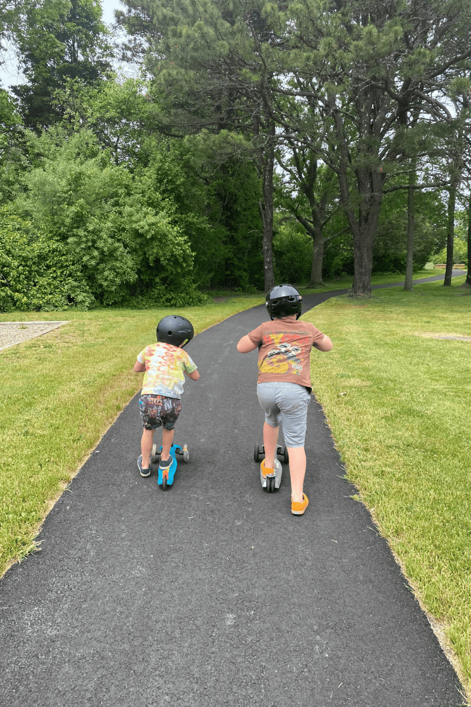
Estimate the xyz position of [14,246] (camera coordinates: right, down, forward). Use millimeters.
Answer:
(-8247, -3986, 14555)

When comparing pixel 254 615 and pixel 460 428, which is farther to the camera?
pixel 460 428

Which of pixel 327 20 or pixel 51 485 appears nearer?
pixel 51 485

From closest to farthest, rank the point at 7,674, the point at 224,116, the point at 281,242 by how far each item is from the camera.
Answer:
the point at 7,674 → the point at 224,116 → the point at 281,242

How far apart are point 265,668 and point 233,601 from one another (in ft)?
1.44

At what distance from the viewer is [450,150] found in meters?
14.9

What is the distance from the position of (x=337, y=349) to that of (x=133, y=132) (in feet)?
62.2

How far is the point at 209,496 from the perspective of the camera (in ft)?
11.1

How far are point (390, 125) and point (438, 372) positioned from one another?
54.2 ft

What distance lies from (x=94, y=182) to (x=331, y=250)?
28496 mm

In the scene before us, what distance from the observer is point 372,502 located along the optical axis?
10.5 feet

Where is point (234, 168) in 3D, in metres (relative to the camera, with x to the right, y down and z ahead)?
(-0.09, -11.49, 24.20)

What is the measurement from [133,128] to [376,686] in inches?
990

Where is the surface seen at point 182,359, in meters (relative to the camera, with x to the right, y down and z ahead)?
(-0.48, 0.05, 3.53)

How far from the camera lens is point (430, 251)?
5216 cm

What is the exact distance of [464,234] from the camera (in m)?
32.9

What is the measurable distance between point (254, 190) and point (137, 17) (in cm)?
1073

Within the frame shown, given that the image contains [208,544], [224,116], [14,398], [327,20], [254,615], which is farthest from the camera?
[224,116]

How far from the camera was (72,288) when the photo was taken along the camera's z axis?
1569cm

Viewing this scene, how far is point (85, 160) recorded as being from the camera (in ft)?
62.9

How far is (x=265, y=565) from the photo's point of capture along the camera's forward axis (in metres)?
2.54

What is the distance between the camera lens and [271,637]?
202 centimetres

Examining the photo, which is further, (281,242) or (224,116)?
(281,242)
